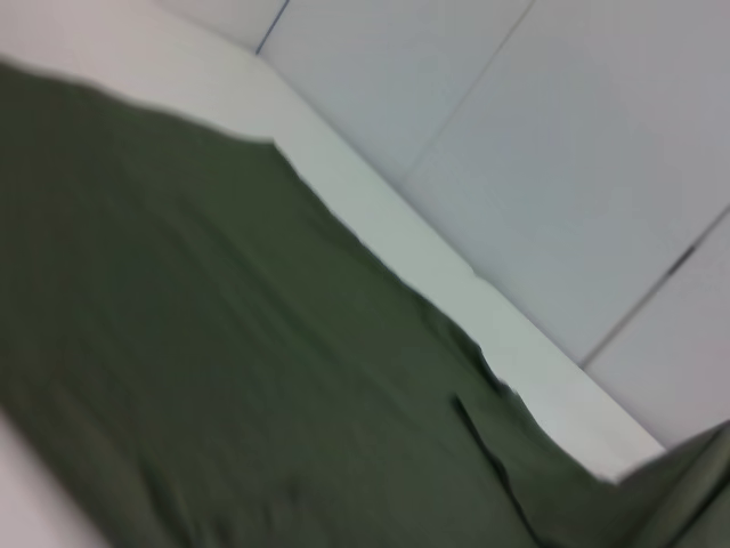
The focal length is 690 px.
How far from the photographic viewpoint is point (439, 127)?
3.440 ft

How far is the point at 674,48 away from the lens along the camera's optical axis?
0.871 metres

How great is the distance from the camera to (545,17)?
965mm

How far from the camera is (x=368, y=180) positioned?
1019mm

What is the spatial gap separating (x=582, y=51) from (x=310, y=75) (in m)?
0.454

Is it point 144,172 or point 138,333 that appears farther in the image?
point 144,172

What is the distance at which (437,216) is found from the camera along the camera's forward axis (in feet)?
3.424

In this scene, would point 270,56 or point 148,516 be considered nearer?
point 148,516

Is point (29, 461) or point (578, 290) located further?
point (578, 290)

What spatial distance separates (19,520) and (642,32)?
899 millimetres

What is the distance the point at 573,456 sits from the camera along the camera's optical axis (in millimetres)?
632

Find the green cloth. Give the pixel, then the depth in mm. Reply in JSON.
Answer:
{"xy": [229, 344], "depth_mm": 428}

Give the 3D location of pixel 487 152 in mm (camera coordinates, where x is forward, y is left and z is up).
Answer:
(1004, -188, 182)

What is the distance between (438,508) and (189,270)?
223 millimetres

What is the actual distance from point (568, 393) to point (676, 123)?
0.364 meters

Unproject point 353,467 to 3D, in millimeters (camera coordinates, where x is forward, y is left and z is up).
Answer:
(403, 2, -109)

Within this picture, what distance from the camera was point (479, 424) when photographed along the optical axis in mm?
553

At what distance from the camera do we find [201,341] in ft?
1.345
